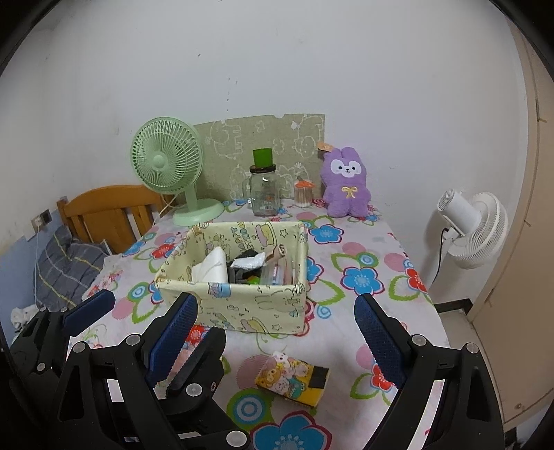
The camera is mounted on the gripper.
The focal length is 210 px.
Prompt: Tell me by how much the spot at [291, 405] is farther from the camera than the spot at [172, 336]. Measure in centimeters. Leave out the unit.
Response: 10.7

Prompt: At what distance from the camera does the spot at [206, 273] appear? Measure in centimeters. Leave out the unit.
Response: 28.1

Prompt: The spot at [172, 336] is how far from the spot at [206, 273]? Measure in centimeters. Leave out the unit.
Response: 20.6

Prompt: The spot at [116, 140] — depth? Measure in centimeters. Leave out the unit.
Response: 63.8

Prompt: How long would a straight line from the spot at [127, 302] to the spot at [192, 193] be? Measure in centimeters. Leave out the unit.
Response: 38.8

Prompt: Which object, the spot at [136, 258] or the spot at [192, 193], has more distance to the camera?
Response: spot at [192, 193]

